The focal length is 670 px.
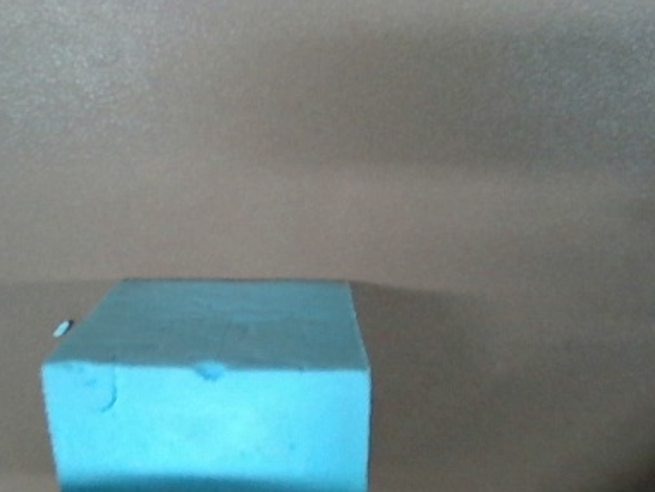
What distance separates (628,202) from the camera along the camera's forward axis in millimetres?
175

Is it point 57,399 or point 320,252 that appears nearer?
point 57,399

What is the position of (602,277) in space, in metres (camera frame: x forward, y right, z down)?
(0.180, 0.070, 0.009)

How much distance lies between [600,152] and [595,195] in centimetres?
1.1

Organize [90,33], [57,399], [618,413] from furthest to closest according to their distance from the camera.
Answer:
[618,413] > [90,33] > [57,399]

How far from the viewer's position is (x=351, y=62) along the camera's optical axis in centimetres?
16.5

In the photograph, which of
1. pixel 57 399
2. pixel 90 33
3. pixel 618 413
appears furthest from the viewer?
pixel 618 413

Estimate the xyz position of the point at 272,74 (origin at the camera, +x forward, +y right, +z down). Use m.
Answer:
(0.165, -0.014, -0.041)

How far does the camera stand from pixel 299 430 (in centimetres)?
12.4

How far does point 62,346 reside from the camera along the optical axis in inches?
5.05

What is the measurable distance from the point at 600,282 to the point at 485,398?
0.043 m

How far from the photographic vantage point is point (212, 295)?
16.6 centimetres

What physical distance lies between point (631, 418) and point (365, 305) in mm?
81

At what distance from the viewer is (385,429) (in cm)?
18.9

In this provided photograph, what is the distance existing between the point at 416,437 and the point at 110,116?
0.397ft

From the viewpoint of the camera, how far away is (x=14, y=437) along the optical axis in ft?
0.615

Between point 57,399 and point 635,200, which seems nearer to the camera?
point 57,399

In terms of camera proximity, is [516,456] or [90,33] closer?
[90,33]

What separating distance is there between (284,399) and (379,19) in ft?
0.305

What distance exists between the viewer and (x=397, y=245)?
0.577ft

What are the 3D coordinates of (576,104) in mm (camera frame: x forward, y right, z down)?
(169, 59, -34)

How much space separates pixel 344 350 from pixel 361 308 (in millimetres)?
49

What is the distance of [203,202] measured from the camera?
6.76 inches
